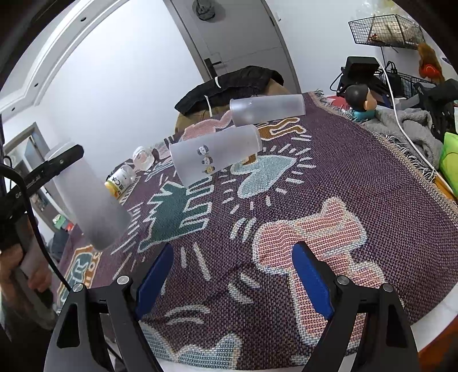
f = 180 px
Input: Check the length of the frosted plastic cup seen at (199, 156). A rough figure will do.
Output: 15cm
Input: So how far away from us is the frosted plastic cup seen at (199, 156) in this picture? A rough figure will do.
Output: 27cm
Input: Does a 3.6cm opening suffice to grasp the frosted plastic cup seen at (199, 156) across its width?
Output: No
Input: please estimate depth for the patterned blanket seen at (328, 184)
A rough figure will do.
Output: 19cm
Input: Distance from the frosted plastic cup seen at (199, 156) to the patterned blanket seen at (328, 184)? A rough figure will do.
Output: 19cm
